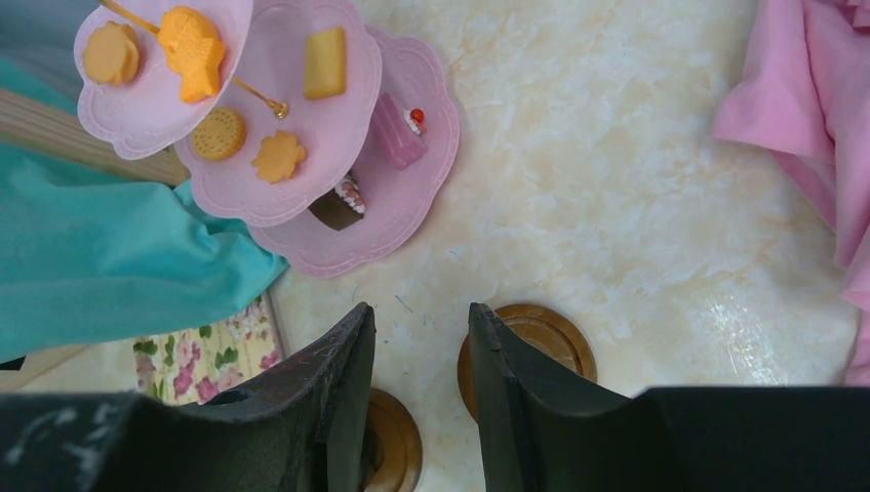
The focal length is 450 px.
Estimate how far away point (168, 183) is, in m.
0.485
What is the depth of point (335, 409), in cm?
8.3
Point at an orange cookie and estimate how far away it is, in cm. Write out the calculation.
Position in the image: (276, 161)
Endpoints: (268, 181), (291, 133)
Size in pixels = √((291 - 268)² + (181 - 133)²) = 53 px
True size ≈ 4.2 cm
Distance = focal length · true size / size in pixels = 450 · 4.2 / 53 = 35.7 cm
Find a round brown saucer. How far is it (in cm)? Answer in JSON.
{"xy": [542, 327], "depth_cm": 34.4}
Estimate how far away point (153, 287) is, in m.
0.390
